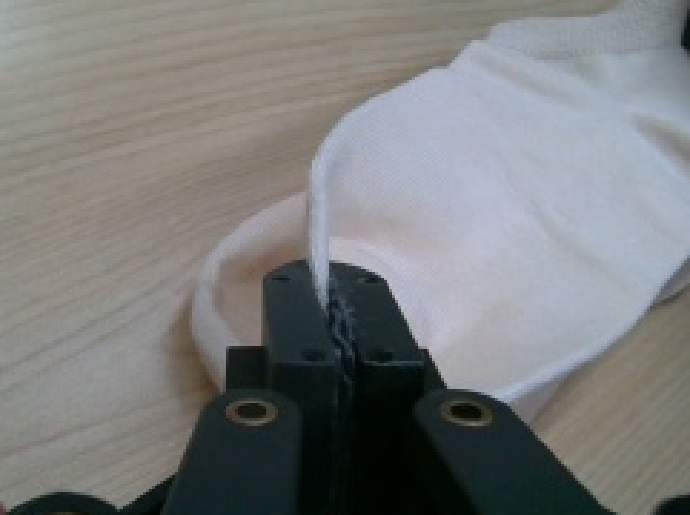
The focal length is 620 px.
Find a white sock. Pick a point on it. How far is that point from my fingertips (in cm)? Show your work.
Where the fingertips would meet: at (310, 347), depth ≈ 11.4 cm
White sock: at (533, 181), depth ≈ 16.7 cm
Ahead = object depth - fingertip depth = 16.7 - 11.4 = 5.3 cm
Right of the fingertips ≈ 6.5 cm
Down from the fingertips ≈ -4.1 cm
Distance = √(ahead² + right² + down²) = √(5.3² + 6.5² + (-4.1)²) = 9.3 cm
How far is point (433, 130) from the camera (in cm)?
16.1
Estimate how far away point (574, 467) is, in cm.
16.2
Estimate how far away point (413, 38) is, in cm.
22.7
